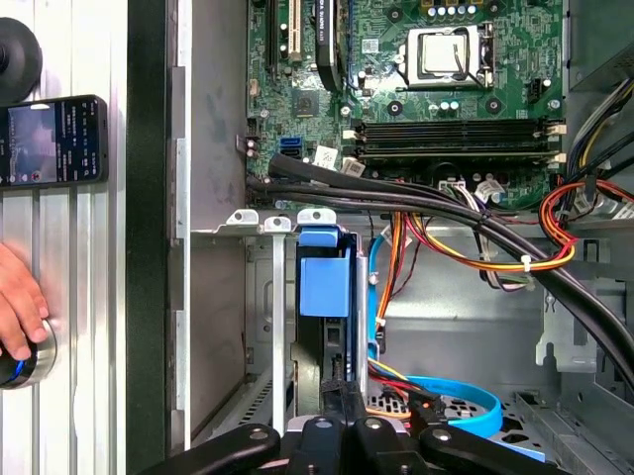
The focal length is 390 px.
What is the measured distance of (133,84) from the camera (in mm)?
168

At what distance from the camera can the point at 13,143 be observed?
1.171 ft

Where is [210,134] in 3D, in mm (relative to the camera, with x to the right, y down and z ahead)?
(-70, -71, 255)

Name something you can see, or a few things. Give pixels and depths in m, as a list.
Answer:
- disk [323, 296]: 0.174 m

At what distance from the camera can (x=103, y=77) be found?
357 millimetres

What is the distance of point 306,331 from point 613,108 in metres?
0.27

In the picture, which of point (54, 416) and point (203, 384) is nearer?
point (203, 384)

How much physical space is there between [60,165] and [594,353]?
445mm

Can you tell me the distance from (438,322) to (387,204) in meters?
0.13

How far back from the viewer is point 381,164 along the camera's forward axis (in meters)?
0.30

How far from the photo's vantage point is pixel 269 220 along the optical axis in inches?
6.96

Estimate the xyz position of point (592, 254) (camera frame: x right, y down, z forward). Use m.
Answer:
(0.185, 0.008, 0.261)

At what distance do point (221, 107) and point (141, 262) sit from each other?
0.477 ft

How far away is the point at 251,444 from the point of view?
10.0 cm

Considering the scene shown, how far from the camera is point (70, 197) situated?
36.2 centimetres

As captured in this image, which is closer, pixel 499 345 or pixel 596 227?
pixel 596 227

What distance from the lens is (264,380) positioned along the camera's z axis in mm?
298

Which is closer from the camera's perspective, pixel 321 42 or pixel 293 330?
pixel 293 330
